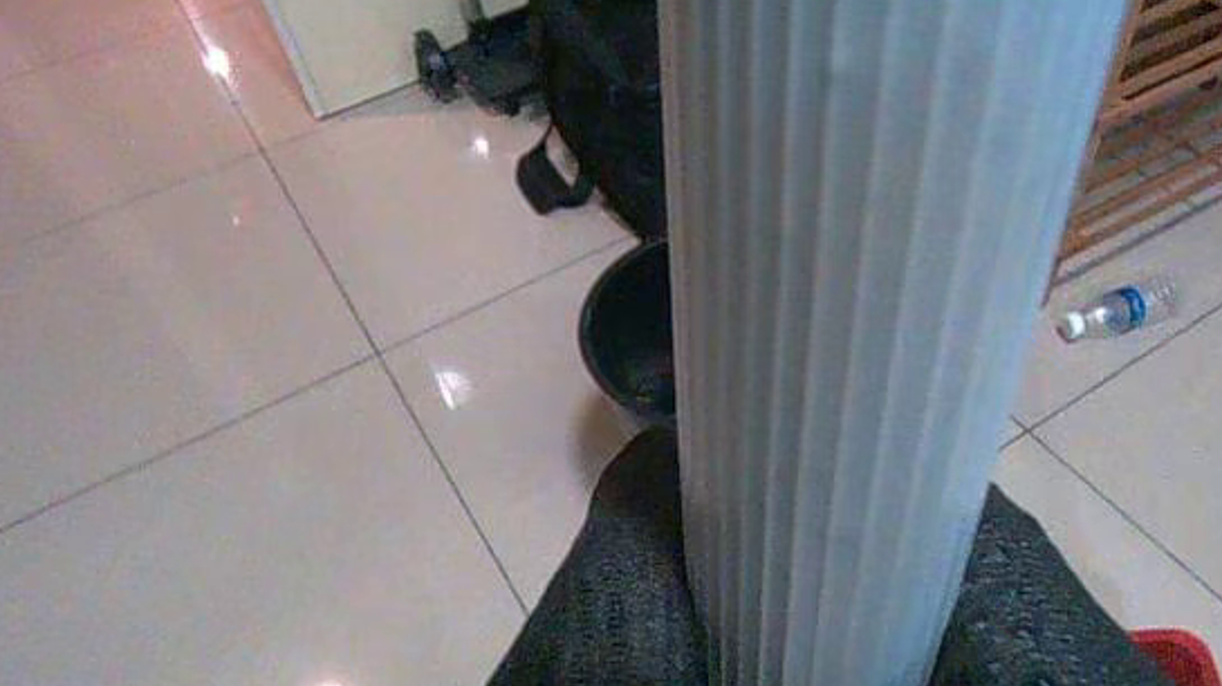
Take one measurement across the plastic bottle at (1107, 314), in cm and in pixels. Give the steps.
Physical size ≈ 14.9 cm
Edges: (1059, 331), (1176, 292)
Apparent size = √((1176 - 1059)² + (331 - 292)²) = 123 px
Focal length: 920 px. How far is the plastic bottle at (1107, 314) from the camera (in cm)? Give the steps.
Depth = focal length × physical size / apparent size = 920 × 14.9 / 123 = 111.4 cm
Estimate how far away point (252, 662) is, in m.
0.862
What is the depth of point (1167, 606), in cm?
85.0
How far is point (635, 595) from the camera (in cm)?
6.8
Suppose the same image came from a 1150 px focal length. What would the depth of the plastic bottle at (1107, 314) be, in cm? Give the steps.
Depth = focal length × physical size / apparent size = 1150 × 14.9 / 123 = 139.3 cm
